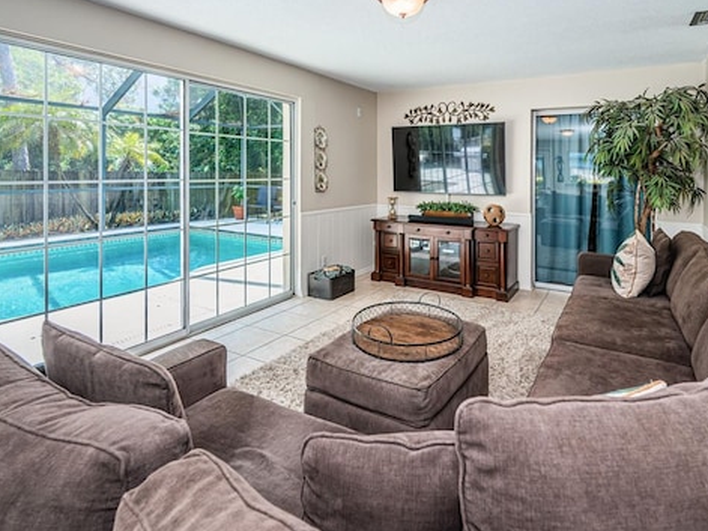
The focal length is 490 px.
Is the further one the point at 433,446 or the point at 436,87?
the point at 436,87

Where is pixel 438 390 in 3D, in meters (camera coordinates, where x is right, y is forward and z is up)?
(0.36, 2.01, -0.52)

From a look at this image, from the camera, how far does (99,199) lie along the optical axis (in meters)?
3.52

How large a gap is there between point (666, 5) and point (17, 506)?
13.1 feet

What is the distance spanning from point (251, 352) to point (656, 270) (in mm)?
2985

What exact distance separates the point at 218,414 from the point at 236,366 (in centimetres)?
177

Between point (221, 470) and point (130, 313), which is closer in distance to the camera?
point (221, 470)

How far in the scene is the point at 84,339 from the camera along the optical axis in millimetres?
1368

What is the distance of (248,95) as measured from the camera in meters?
4.61

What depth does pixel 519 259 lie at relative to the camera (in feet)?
18.2

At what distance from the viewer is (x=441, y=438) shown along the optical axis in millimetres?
830

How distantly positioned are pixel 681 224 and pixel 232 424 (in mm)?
4893

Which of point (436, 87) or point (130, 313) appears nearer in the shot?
point (130, 313)

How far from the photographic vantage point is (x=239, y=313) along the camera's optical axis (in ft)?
15.4

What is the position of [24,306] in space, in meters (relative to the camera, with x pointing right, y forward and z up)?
(-2.07, 3.26, -0.26)

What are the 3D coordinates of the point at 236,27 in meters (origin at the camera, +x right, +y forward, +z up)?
(-0.87, 3.74, 1.78)

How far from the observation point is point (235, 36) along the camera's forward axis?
3978 millimetres

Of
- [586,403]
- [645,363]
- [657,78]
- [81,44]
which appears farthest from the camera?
[657,78]

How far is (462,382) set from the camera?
2.24 m

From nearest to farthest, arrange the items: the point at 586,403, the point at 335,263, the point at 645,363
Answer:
the point at 586,403 < the point at 645,363 < the point at 335,263

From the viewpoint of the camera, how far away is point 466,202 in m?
5.86

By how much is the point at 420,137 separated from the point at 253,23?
2.83m

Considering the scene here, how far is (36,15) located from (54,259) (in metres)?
1.46
